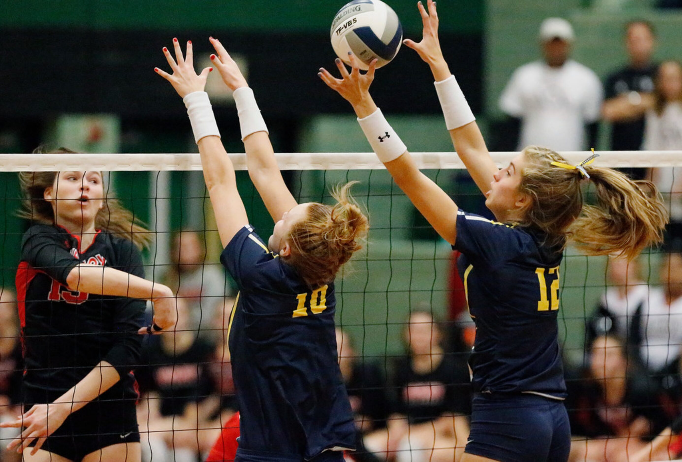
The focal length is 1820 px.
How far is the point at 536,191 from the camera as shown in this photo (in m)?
7.09

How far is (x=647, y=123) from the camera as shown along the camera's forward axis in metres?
16.9

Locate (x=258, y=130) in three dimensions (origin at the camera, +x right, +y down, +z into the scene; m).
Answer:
(-0.33, -0.40, 7.31)

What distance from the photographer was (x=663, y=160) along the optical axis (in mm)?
8758

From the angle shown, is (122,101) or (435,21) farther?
(122,101)

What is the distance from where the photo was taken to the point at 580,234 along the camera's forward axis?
7328 mm

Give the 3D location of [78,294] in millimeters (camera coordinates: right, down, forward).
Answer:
(-1168, 283, 8102)

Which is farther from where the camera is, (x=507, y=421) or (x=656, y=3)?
(x=656, y=3)

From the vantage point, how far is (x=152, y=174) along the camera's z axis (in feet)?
61.6

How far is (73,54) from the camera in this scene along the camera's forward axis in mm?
18516

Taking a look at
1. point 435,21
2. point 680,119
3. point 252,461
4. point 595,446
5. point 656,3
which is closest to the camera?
point 252,461

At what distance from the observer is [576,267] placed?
1591 centimetres

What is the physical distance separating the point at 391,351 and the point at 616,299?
2401mm

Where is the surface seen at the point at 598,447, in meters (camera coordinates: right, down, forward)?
(1.71, 1.44, 12.10)

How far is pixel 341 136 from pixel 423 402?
23.4ft

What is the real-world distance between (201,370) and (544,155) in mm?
5788

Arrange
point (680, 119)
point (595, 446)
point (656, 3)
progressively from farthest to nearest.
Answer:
point (656, 3)
point (680, 119)
point (595, 446)

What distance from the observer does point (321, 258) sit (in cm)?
638

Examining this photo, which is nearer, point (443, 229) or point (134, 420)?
point (443, 229)

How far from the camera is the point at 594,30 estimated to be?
733 inches

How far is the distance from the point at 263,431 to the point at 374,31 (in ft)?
7.41

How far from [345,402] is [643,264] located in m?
8.52

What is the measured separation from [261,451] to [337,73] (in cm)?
1230
